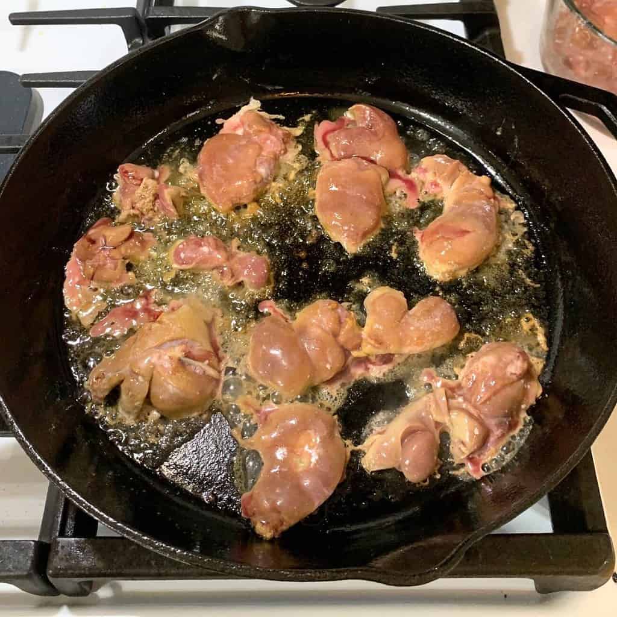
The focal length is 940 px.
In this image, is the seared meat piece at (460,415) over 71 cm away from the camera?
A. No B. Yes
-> A.
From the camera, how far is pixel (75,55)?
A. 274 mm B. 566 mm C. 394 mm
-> B.
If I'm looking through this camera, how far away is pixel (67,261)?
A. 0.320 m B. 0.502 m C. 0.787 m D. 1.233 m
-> B.
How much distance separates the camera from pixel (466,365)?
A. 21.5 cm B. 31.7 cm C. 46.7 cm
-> C.
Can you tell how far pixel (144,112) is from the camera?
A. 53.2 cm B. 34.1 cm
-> A.
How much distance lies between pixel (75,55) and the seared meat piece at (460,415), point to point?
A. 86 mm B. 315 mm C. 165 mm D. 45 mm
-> B.
